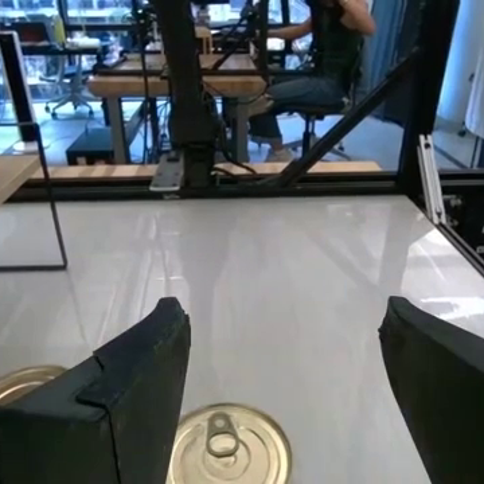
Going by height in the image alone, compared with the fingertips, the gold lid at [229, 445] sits lower.
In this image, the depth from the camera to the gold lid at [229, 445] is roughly 284 millimeters.
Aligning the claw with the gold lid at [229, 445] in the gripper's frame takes 20 millimeters left and 164 millimeters down.
